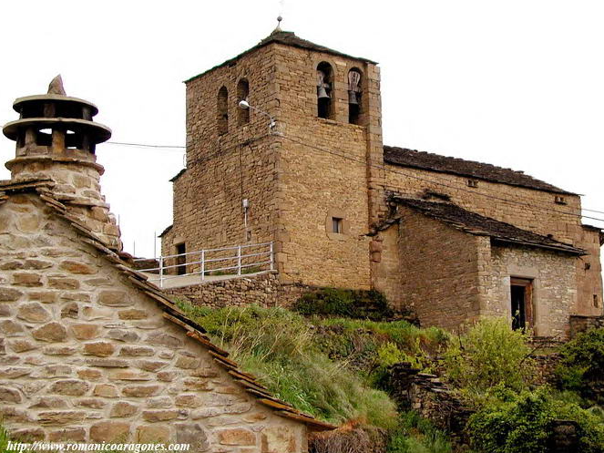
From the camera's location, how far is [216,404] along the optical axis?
9167 mm

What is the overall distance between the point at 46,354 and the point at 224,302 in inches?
600

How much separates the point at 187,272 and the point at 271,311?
311 inches

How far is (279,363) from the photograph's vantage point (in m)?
16.3

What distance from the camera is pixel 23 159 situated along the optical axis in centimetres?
1043

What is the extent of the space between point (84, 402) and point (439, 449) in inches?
342

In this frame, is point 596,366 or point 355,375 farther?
point 596,366

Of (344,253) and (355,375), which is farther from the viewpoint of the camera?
(344,253)

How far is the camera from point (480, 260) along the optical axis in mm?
25160

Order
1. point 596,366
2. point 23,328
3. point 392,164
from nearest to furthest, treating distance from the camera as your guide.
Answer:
1. point 23,328
2. point 596,366
3. point 392,164

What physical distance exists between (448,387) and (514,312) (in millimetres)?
8550

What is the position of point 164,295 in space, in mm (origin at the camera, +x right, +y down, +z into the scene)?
(-1344, 676, 9337)

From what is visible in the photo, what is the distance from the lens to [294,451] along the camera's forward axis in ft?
30.6

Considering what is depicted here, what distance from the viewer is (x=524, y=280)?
2648 centimetres

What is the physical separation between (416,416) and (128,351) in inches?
376

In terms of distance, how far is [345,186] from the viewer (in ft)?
91.3

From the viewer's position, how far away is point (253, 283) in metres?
25.1

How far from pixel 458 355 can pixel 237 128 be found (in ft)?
35.8

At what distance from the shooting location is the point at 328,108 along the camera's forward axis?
28.8 metres

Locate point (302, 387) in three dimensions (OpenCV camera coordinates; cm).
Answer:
(1, 264, 1564)

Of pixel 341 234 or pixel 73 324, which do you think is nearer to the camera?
pixel 73 324

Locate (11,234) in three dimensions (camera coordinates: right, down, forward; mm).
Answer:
(-2779, 78, 9137)

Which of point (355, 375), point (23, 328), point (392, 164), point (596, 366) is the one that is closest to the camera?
point (23, 328)
